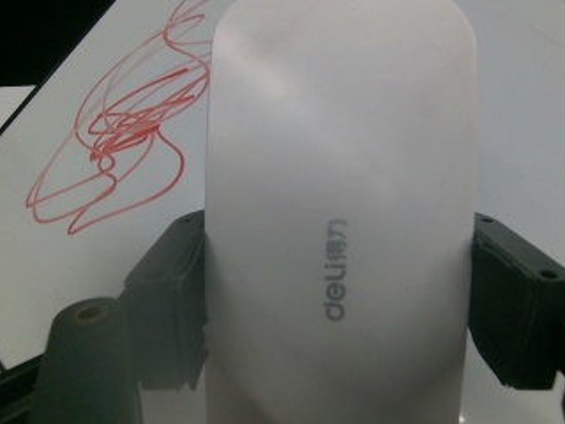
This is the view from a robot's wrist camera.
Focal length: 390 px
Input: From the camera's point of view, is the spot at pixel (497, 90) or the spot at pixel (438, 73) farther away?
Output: The spot at pixel (497, 90).
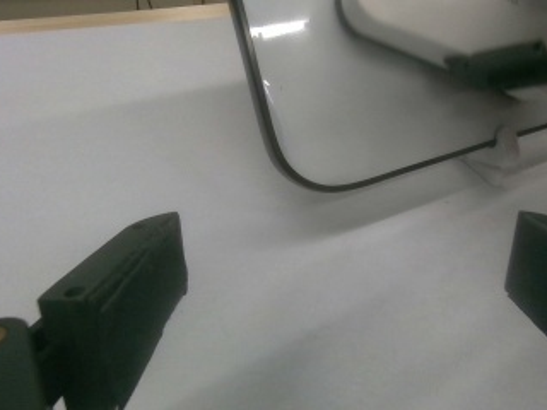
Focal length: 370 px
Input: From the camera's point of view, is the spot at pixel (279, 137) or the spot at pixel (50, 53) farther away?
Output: The spot at pixel (50, 53).
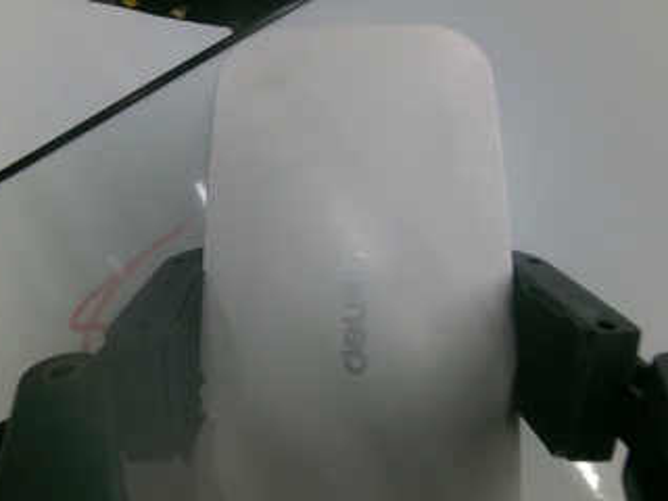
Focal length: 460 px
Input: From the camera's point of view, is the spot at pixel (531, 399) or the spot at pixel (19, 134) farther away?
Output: The spot at pixel (19, 134).
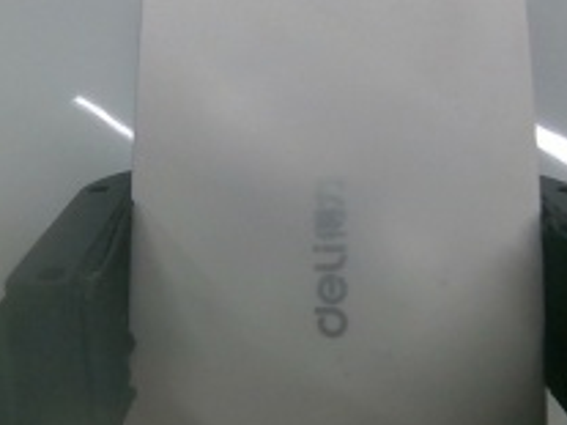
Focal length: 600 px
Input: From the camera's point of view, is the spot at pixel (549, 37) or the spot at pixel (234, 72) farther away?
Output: The spot at pixel (549, 37).
